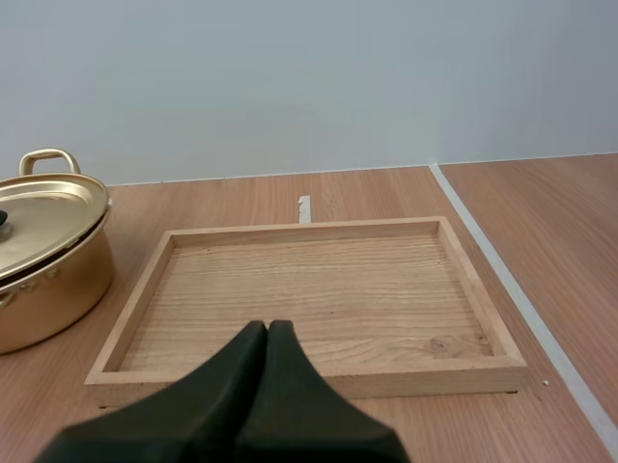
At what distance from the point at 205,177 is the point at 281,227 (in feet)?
0.62

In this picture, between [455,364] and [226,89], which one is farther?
[226,89]

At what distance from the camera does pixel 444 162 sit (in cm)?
47.7

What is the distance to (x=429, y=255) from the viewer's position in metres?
0.32

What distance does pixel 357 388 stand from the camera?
22.3 cm

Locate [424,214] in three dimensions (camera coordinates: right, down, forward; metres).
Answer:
(0.118, -0.021, 0.389)

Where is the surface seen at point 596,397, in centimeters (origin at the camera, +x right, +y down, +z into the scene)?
(16.9, 9.7, 22.0)

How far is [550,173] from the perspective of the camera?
1.463 feet

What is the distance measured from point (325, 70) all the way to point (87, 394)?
363 millimetres

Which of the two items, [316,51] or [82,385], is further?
[316,51]

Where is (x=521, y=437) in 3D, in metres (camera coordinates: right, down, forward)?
(0.116, 0.111, 0.203)

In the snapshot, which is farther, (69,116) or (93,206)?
(69,116)

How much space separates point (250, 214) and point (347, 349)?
210mm

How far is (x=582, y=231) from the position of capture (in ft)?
1.15

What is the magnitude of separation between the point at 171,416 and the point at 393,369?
0.18 metres

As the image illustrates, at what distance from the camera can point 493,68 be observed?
40.6 centimetres

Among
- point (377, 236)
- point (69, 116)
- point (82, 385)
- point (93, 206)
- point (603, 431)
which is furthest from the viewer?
point (69, 116)

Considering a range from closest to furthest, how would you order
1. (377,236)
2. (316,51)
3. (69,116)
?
(377,236), (316,51), (69,116)

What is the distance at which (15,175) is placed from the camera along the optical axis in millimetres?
474

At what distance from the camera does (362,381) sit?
220 mm

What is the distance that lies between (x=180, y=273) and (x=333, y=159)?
0.796ft

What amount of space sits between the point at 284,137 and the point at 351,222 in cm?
16.7

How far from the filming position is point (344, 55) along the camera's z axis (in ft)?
1.29
